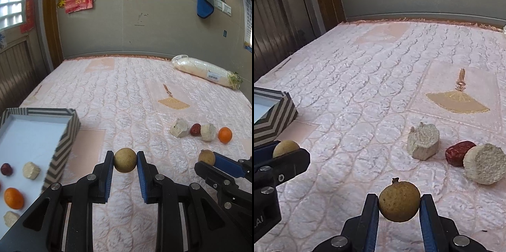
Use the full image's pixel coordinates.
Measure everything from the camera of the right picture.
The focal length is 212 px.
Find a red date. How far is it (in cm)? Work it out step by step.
Location: (458, 153)
Opposite edges: (449, 164), (465, 140)
Size in the image = sqrt((465 - 449)^2 + (164 - 140)^2) = 29 px
Real size: about 2.5 cm
Distance = focal length * real size / size in the image = 212 * 2.5 / 29 = 18.3 cm
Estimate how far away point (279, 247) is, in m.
0.14
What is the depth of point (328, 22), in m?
0.65
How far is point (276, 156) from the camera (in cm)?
13.1
